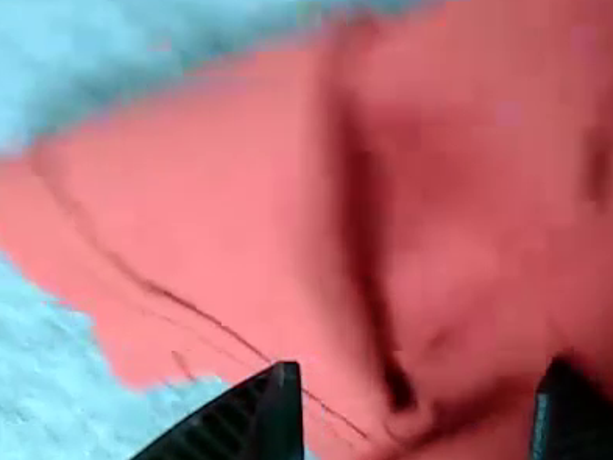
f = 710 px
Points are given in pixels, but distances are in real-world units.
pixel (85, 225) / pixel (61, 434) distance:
8.4 centimetres
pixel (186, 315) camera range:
15.3 centimetres
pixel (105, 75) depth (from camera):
13.0 centimetres
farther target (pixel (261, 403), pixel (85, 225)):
pixel (85, 225)
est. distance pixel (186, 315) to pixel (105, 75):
5.2 centimetres
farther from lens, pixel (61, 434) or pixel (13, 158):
pixel (61, 434)
